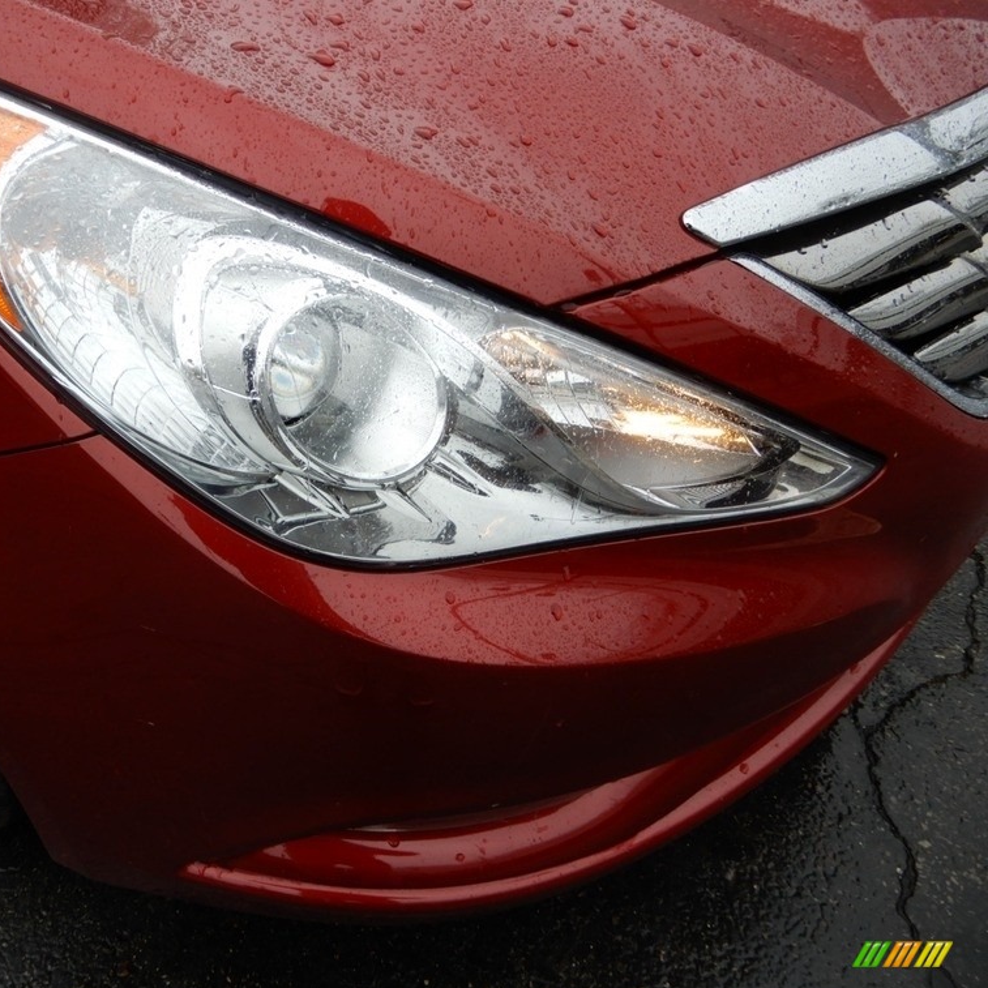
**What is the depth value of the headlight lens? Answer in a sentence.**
I'd estimate 33.5in.

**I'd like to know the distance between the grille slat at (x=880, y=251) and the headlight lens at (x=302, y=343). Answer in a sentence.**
It comes to 15.0in.

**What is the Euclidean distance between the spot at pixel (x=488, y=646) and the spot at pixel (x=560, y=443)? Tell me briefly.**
roughly 5.2in

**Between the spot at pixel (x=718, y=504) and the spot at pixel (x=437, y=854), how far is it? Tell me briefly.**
Just about 12.1in.

